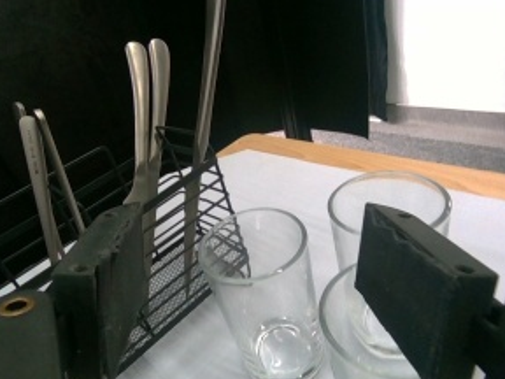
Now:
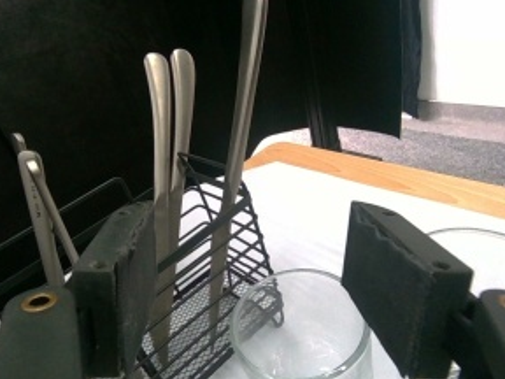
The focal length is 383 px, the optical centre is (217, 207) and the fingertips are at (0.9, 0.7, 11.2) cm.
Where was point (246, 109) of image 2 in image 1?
[210, 82]
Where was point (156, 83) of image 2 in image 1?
[136, 67]
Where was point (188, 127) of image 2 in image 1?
[164, 104]
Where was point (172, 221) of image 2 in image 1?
[151, 185]
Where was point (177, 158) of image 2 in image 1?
[155, 132]
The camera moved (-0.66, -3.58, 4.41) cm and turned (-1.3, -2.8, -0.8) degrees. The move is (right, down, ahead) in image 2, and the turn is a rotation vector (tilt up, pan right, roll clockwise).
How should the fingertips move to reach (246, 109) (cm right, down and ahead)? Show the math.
Match in image 1: (210, 82)
Lens distortion: small
With the camera's turn undone = (210, 82) rotated by (1.3, 2.8, 0.8) degrees = (231, 72)
Parallax in y = 72 − 109 = -37 px
Pixels from centre = 72 − 207 = -135 px
Depth = (focal length × move down − pixels from centre × move ahead) / parallax = (383 × (-3.58) − (-135) × 4.41) / (-37) = (-1371.14 − (-595.35)) / (-37) = -775.79 / (-37) = 21.0 cm
Right of the camera = (x − centre x) × depth / focal length = (246 − 217) × 21.0 / 383 = 1.6 cm
Down from the camera = (y − centre y) × depth / focal length = (109 − 207) × 21.0 / 383 = -5.4 cm
From the fingertips = (right, down, depth) − fingertips = (1.6, -5.4, 21.0) − (0.9, 0.7, 11.2) = (0.7, -6.1, 9.8) cm
Is that point where the fingertips would close? no
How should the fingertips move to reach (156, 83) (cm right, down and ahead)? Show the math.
Match in image 1: (136, 67)
Lens distortion: small
With the camera's turn undone = (136, 67) rotated by (1.3, 2.8, 0.8) degrees = (157, 57)
Parallax in y = 57 − 83 = -26 px
Pixels from centre = 57 − 207 = -150 px
Depth = (focal length × move down − pixels from centre × move ahead) / parallax = (383 × (-3.58) − (-150) × 4.41) / (-26) = (-1371.14 − (-661.5)) / (-26) = -709.64 / (-26) = 27.3 cm
Right of the camera = (x − centre x) × depth / focal length = (156 − 217) × 27.3 / 383 = -4.3 cm
Down from the camera = (y − centre y) × depth / focal length = (83 − 207) × 27.3 / 383 = -8.8 cm
From the fingertips = (right, down, depth) − fingertips = (-4.3, -8.8, 27.3) − (0.9, 0.7, 11.2) = (-5.2, -9.5, 16.1) cm
Is that point where the fingertips would close? no
